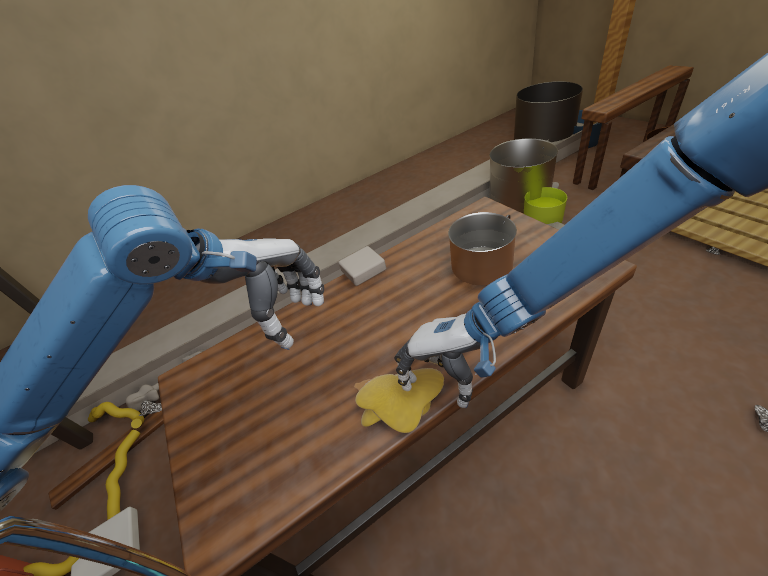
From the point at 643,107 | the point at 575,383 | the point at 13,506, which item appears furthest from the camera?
the point at 643,107

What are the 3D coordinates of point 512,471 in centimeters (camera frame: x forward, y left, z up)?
(120.2, -43.5, -62.2)

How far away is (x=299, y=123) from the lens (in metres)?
2.508

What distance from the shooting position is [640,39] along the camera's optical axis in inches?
101.66

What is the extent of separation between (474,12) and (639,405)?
3.003m

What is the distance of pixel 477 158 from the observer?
2.894m

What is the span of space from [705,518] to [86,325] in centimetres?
153.3

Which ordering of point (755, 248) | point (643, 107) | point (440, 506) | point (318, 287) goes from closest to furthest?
1. point (318, 287)
2. point (440, 506)
3. point (755, 248)
4. point (643, 107)

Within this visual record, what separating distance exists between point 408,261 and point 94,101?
200.1 centimetres

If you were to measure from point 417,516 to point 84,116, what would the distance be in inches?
98.60

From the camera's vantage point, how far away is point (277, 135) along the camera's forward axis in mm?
2471

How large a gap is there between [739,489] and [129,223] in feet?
5.330

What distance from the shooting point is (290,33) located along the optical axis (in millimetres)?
2209

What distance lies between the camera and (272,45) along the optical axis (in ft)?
7.187

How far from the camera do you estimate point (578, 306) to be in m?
0.905

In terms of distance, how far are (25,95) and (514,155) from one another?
2703 mm

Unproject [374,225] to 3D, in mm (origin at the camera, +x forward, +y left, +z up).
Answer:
(2240, 60, 395)

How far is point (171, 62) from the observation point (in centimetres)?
198.0

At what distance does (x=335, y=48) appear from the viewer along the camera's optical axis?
7.834ft

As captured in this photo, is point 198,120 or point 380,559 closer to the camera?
point 380,559

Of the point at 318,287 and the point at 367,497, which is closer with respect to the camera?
the point at 318,287

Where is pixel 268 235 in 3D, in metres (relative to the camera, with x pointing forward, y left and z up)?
(2.633, 0.857, 0.390)

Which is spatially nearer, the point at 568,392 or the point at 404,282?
the point at 404,282
